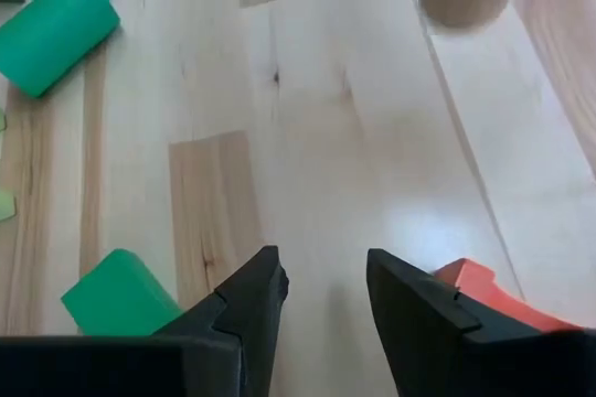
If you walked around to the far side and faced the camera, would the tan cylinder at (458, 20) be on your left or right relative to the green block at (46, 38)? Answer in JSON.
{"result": "left"}

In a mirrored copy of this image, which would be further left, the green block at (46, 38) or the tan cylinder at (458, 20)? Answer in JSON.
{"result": "the tan cylinder"}

